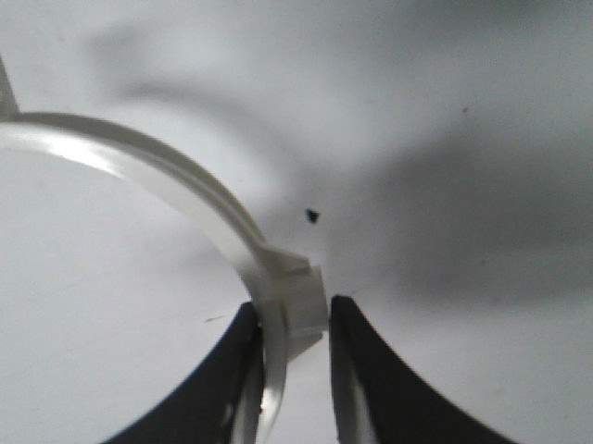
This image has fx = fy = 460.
For this image, determine the depth of the point at [481, 185]. Reply in plain English.
Answer:
Measured from the camera, the point at [481, 185] is 0.154 metres away.
Compute the norm of the vector from the point at [492, 42] to the point at [481, 185]. Reply in plain English.
Answer:
In the real scene, the point at [492, 42] and the point at [481, 185] are separated by 0.045 metres, point to point.
Which is farther out, the point at [340, 273] or the point at [132, 34]? Reply in plain English.
Answer:
Between the point at [340, 273] and the point at [132, 34], the one lying at greater depth is the point at [340, 273].
I want to know how far the point at [132, 34] is from the point at [395, 136]. Reply in plain English.
Answer:
The vector from the point at [132, 34] to the point at [395, 136] has a length of 0.089 metres.
Going by depth from the camera, is the point at [522, 41] the nearer one relative to the point at [26, 430]? Return a boolean.
Answer:
True
depth from camera for the point at [395, 136]
Reply in plain English.
Answer:
The depth of the point at [395, 136] is 0.150 metres.
i need the depth for the point at [492, 42]
Reply in plain English.
Answer:
From the lens, the point at [492, 42] is about 0.140 metres away.
Calculate the distance from the point at [522, 41] to the point at [26, 430]. Reply in plain English.
Answer:
In the real scene, the point at [522, 41] and the point at [26, 430] are separated by 0.239 metres, point to point.
